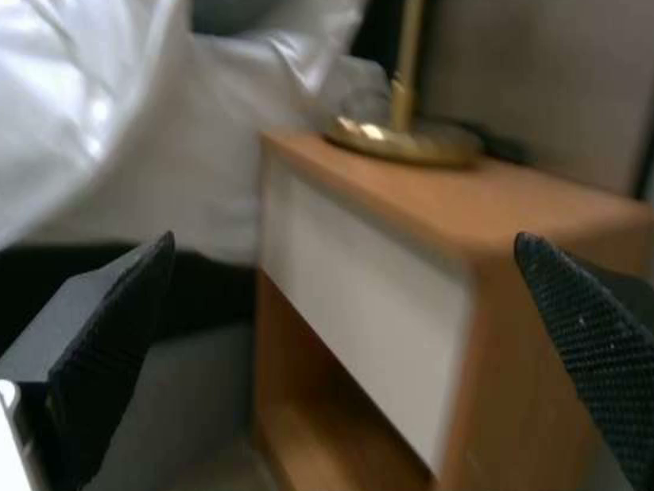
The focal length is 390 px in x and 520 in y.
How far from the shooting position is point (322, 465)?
0.575 m

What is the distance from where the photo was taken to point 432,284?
0.960 feet

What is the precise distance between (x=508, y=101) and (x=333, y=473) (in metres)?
0.448

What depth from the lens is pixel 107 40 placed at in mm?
303

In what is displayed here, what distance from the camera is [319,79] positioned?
478mm

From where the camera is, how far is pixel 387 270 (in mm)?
333

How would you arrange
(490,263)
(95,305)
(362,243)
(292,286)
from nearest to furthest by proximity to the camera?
(95,305)
(490,263)
(362,243)
(292,286)

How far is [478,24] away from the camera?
507 millimetres

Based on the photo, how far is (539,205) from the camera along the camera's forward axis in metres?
0.334

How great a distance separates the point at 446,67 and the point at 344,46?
0.503ft

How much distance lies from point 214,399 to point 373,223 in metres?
0.397

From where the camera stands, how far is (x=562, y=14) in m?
0.430

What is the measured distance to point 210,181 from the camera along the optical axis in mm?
464

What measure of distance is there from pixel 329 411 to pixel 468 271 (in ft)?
1.491

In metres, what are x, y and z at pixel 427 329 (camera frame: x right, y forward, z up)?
(0.078, 0.305, -0.049)

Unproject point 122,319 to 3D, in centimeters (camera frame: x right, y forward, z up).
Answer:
(-4.8, 8.9, -1.3)

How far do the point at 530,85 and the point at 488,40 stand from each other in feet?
0.238

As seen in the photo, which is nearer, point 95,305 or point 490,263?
point 95,305

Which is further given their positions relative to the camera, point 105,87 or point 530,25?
point 530,25

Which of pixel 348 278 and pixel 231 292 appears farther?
pixel 231 292

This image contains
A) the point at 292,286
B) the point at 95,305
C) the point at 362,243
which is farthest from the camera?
the point at 292,286

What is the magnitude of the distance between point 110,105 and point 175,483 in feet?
1.526

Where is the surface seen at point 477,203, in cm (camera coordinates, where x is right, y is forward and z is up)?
(12.5, 32.5, 2.6)
